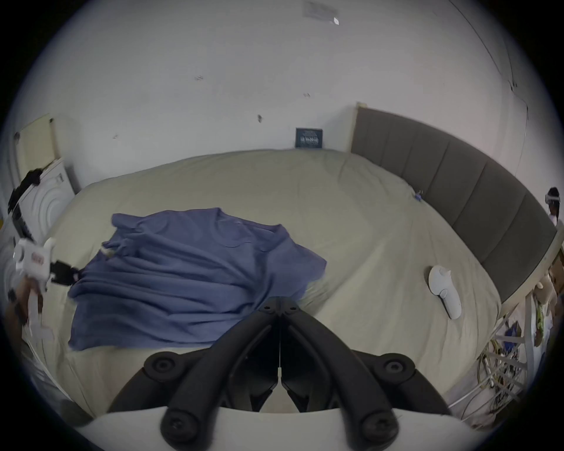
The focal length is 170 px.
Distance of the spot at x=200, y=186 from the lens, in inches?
20.4 inches
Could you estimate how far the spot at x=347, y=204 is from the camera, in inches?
17.7 inches
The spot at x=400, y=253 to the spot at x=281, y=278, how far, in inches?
11.0 inches
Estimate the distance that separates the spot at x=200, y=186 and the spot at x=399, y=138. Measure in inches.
32.5 inches
